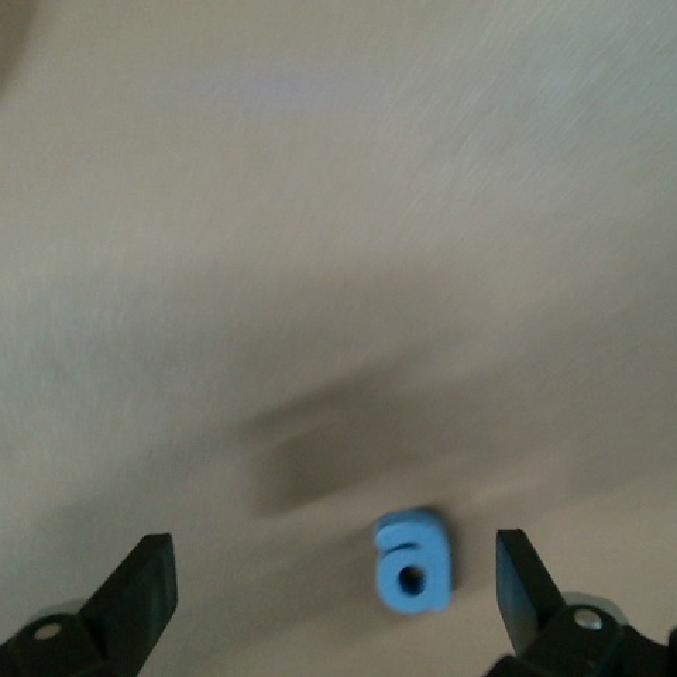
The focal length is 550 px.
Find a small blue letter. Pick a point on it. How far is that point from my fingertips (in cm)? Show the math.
Where the fingertips would meet: at (337, 539), depth ≈ 16.4 cm
Small blue letter: at (412, 539), depth ≈ 17.5 cm
Forward = object depth - fingertip depth = 17.5 - 16.4 = 1.1 cm
Right of the fingertips ≈ 2.3 cm
Down from the fingertips ≈ 0.4 cm
Total distance = √(forward² + right² + down²) = √(1.1² + 2.3² + 0.4²) = 2.6 cm
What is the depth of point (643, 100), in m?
0.154
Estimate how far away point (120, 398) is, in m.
0.173
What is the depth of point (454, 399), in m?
0.173
